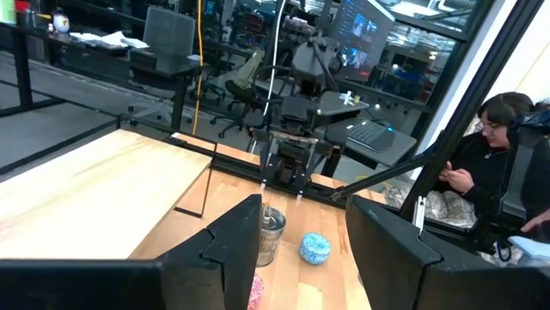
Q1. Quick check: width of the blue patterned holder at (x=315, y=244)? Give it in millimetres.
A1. 58 mm.

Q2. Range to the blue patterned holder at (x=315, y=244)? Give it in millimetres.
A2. 572 mm.

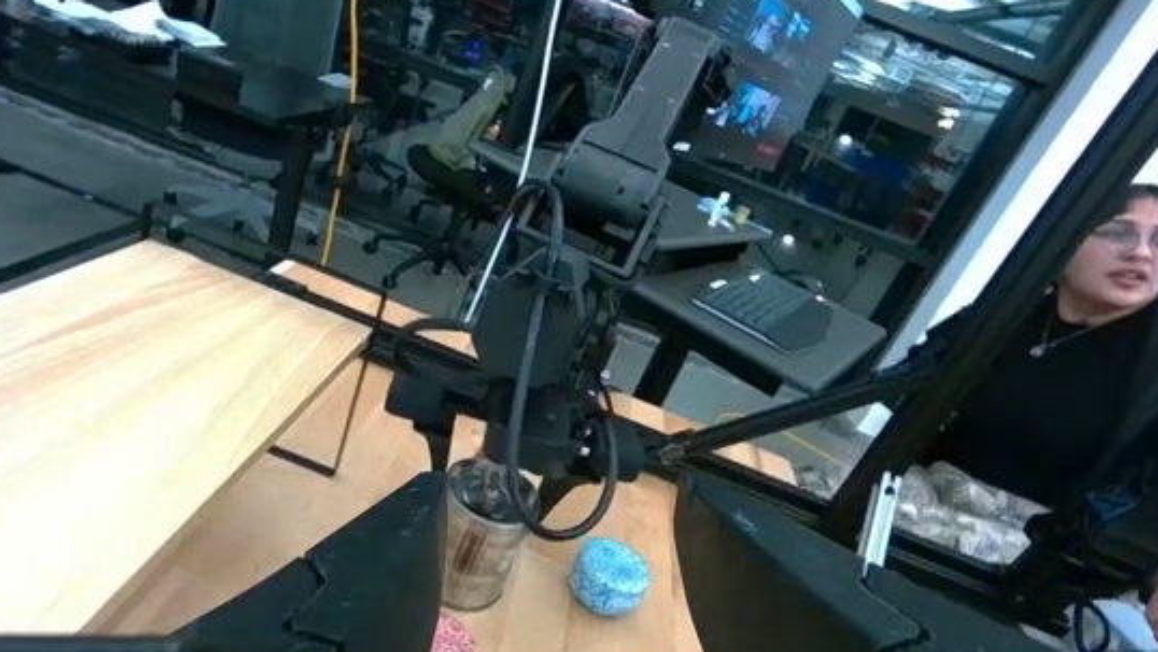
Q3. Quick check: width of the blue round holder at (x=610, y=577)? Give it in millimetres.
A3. 59 mm.

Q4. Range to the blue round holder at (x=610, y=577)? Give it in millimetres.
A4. 561 mm.

